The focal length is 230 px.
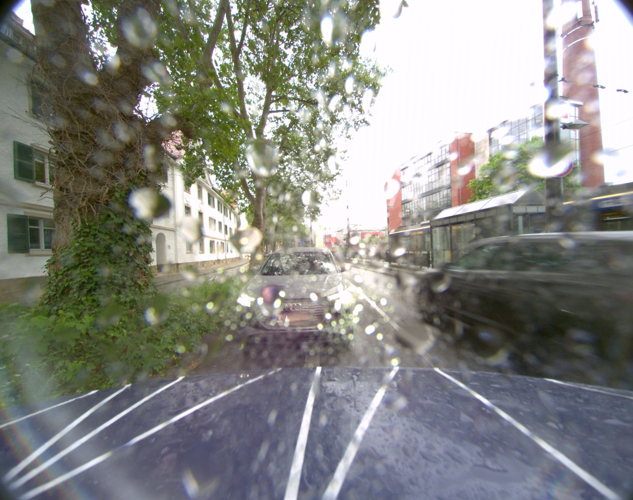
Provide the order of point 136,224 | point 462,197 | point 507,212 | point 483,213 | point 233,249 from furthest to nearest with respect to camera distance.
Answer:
point 233,249 > point 462,197 > point 483,213 > point 507,212 > point 136,224

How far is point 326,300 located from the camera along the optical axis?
3278mm

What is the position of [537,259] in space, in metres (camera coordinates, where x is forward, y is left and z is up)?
(2.46, -2.40, -0.11)

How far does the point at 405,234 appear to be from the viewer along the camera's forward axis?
1920cm

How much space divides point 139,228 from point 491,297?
16.8 feet

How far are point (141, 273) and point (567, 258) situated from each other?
208 inches

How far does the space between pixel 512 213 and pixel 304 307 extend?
26.9 feet

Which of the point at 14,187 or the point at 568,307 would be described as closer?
the point at 568,307

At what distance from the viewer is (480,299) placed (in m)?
2.96

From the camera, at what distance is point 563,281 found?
6.88ft

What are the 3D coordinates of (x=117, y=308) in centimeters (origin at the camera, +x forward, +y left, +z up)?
(307, 265, -77)

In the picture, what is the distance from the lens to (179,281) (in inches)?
607

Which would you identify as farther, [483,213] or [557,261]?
[483,213]

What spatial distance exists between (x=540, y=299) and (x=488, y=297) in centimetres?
68

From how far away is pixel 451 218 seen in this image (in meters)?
10.5

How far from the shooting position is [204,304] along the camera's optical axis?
6.01 metres

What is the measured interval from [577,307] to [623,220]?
8.66 m

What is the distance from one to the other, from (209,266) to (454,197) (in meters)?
35.1

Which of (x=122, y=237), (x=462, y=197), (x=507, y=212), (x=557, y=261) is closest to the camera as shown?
(x=557, y=261)

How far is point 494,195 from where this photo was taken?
94.7ft

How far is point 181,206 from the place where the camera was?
69.9ft

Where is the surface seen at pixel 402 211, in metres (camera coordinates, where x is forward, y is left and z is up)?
(45.97, -17.23, 7.69)

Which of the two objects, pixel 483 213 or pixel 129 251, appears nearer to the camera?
pixel 129 251
